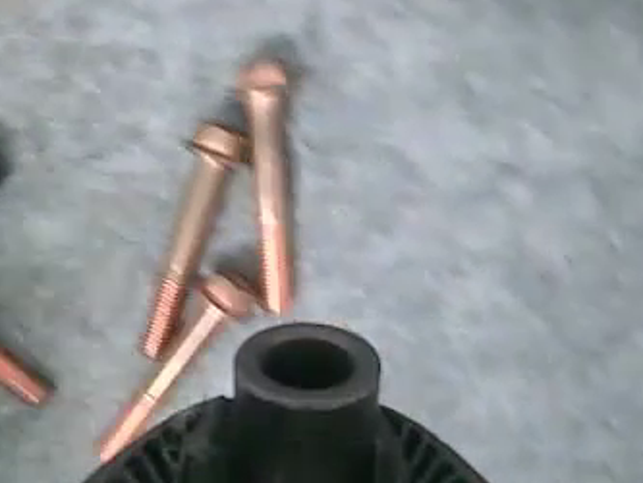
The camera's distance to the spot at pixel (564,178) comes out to 256 millimetres.
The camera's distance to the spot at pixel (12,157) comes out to 277 millimetres.
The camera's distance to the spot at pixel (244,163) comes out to 265 millimetres.
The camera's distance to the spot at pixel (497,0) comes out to 254 millimetres.
